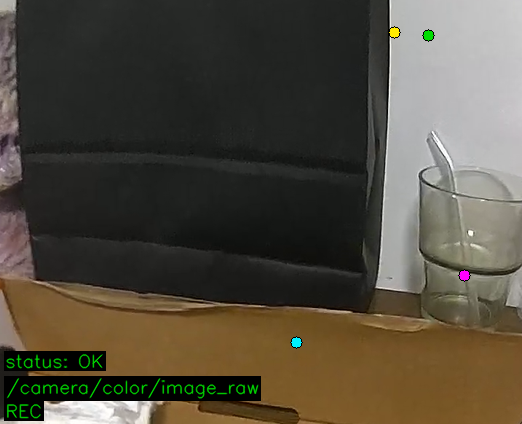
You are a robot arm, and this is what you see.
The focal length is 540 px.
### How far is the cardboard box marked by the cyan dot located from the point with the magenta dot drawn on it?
0.144 m.

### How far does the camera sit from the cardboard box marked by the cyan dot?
0.271 m.

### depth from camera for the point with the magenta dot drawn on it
0.347 m.

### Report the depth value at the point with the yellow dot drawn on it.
0.383 m.

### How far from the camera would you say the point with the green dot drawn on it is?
0.376 m.

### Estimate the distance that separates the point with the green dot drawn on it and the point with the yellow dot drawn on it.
0.025 m.

